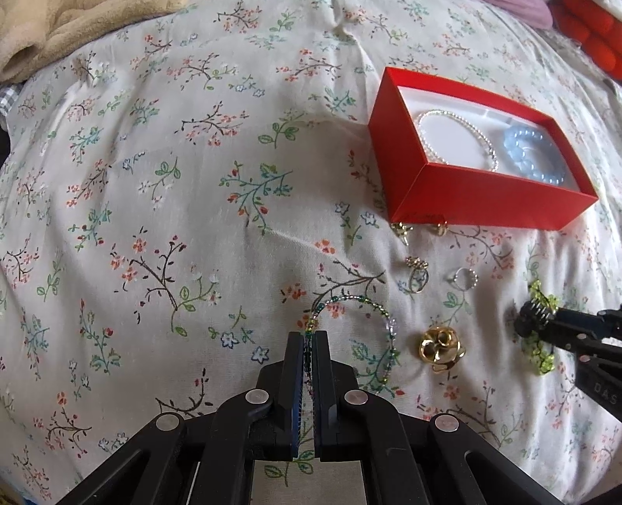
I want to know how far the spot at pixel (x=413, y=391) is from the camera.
6 in.
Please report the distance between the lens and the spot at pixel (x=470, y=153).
Roughly 6 in from the viewpoint.
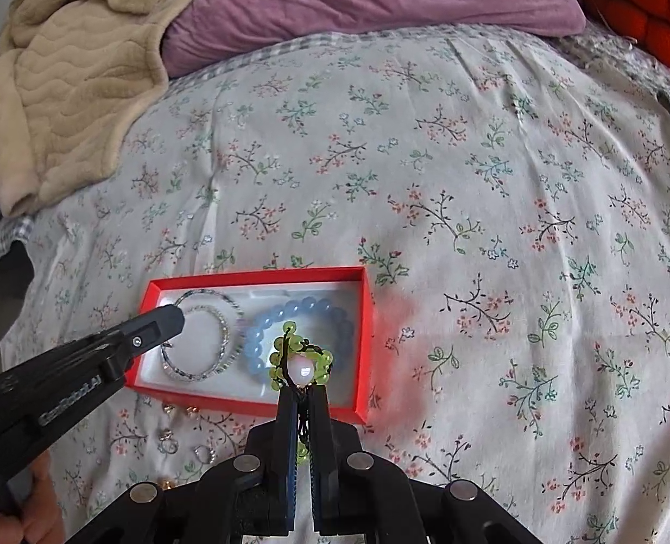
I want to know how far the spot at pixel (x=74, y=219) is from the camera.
18 in.
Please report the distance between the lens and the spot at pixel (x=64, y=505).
Roughly 8 in from the viewpoint.
